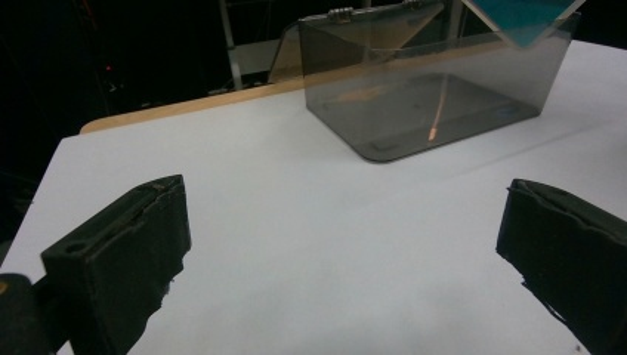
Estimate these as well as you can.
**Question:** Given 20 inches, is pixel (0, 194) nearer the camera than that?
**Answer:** nope

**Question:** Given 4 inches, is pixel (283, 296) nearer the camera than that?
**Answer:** nope

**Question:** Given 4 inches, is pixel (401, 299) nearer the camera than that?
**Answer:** nope

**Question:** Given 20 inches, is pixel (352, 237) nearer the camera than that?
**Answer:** yep

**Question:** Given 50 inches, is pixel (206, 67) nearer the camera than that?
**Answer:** nope

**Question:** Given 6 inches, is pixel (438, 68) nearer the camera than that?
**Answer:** nope

